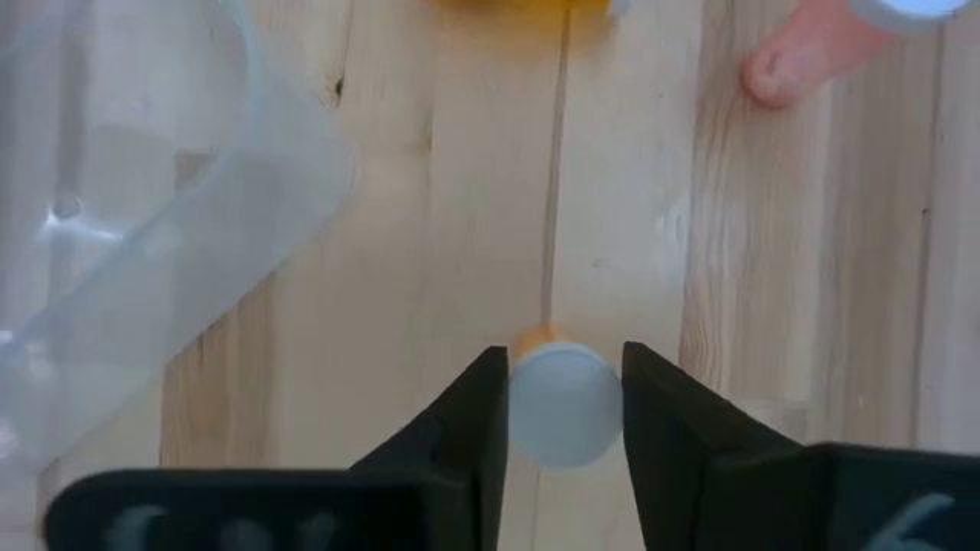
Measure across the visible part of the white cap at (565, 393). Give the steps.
Actual size ≈ 2.7 cm
Edges: (565, 343), (565, 467)
Size in pixels = 467 − 343 = 124 px
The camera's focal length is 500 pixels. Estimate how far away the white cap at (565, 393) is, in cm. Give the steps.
Depth = focal length × actual size ÷ size in pixels = 500 × 2.7 ÷ 124 = 10.9 cm
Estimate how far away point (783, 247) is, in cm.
16.6
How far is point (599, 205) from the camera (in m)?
0.169
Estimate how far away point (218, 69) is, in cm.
17.5
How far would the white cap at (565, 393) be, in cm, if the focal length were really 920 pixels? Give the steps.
Depth = focal length × actual size ÷ size in pixels = 920 × 2.7 ÷ 124 = 20.0 cm
